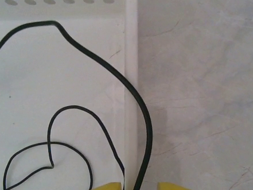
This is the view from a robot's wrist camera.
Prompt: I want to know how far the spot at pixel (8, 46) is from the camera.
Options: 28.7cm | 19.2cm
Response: 19.2cm

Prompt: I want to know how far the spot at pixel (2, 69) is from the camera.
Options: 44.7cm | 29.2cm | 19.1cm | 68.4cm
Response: 19.1cm

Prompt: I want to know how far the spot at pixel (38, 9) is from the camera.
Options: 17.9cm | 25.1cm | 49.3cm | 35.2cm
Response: 17.9cm

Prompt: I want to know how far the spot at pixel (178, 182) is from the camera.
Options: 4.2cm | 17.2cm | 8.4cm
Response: 17.2cm

